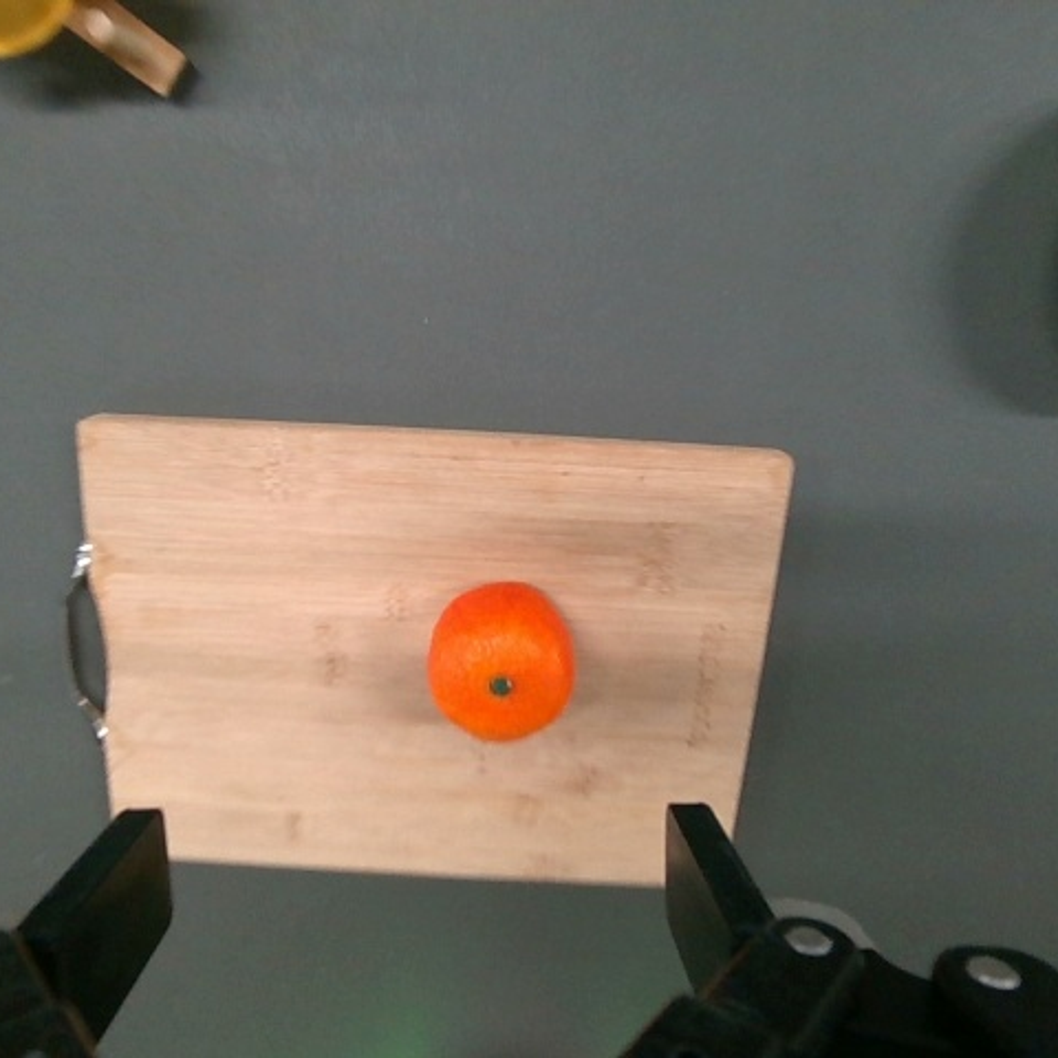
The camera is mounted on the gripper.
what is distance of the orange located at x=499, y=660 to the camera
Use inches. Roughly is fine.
14in
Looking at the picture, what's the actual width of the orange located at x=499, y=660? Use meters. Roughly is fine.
0.07m
